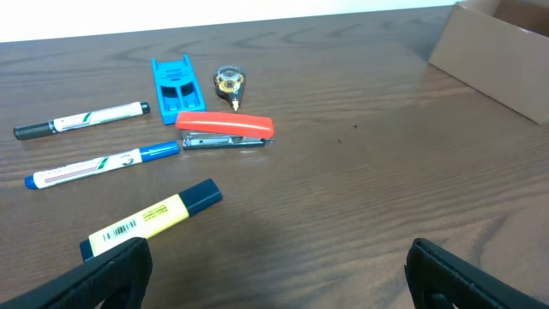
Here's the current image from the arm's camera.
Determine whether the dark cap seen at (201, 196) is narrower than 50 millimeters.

Yep

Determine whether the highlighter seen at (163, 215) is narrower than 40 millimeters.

Yep

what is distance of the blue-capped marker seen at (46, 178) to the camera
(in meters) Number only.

0.261

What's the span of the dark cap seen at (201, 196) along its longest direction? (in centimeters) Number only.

3.2

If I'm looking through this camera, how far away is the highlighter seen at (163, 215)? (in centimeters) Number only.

23.7

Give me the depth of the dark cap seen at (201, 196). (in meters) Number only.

0.252

